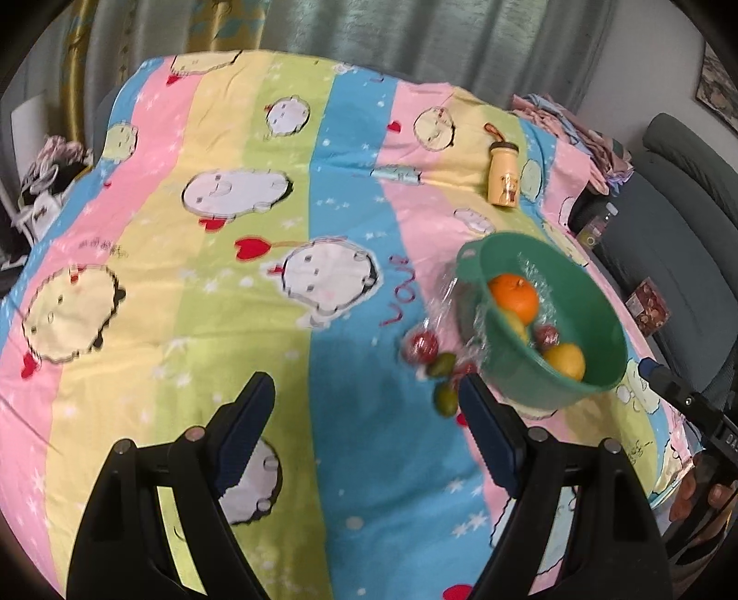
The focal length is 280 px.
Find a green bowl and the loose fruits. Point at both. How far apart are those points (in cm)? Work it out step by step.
Green bowl: pixel (600, 369), depth ≈ 22.1 cm
Loose fruits: pixel (436, 365), depth ≈ 22.9 cm
Offset in the image plane ≈ 19.1 cm
Depth offset = 22.9 − 22.1 = 0.8 cm
Total distance = √(offset in the image plane² + depth offset²) = √(19.1² + 0.8²) = 19.1 cm
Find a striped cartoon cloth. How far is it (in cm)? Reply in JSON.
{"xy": [185, 259], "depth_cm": 25.0}
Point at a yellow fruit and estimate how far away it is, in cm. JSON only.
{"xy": [565, 363], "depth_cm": 21.9}
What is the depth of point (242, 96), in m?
0.357
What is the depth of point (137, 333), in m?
0.184
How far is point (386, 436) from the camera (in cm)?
19.1
